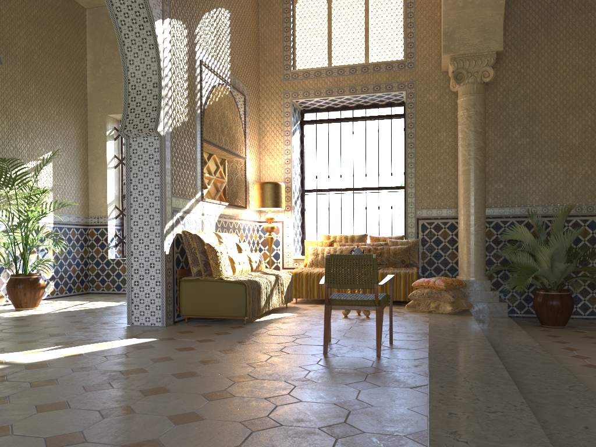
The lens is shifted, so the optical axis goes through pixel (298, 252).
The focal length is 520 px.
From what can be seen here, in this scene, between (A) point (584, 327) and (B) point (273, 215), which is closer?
(A) point (584, 327)

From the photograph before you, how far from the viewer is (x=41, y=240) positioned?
12708mm

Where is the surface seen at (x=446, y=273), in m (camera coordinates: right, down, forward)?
(3.48, 0.51, 12.12)

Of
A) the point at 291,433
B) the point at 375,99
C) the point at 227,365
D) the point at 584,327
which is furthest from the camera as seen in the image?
the point at 375,99

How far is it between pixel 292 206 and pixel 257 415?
934cm

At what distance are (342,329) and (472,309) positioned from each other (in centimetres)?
399

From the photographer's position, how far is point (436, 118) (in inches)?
477

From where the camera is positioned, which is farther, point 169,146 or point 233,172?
point 233,172

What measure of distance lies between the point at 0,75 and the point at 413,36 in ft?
31.1

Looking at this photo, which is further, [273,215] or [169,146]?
[273,215]

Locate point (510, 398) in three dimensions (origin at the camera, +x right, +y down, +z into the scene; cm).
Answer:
(182, 125, 440)

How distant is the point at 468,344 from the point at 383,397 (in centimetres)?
275

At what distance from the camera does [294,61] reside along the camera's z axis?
1320 cm

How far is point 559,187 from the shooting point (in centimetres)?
1149

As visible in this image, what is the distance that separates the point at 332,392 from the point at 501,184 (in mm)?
8862

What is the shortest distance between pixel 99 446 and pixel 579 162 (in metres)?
11.5

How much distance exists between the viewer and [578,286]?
1085 cm

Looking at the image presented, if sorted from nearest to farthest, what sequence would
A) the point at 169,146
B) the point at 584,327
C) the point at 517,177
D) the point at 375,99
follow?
the point at 169,146 → the point at 584,327 → the point at 517,177 → the point at 375,99

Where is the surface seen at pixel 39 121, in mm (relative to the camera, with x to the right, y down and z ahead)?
(-6356, -3224, 12690)

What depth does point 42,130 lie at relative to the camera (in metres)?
12.8

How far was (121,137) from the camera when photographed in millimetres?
14869

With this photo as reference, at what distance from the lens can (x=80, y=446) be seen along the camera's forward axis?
11.2ft

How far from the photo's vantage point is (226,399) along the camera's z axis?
4.40 m
